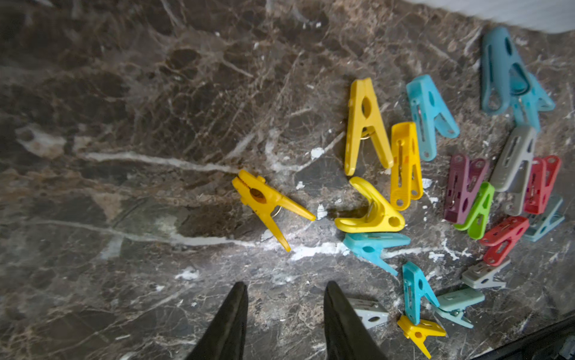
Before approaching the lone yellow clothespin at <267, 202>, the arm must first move 1.0 centimeters to the left and 2.5 centimeters up.
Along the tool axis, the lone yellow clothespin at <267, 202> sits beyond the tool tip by 3.5 centimeters.
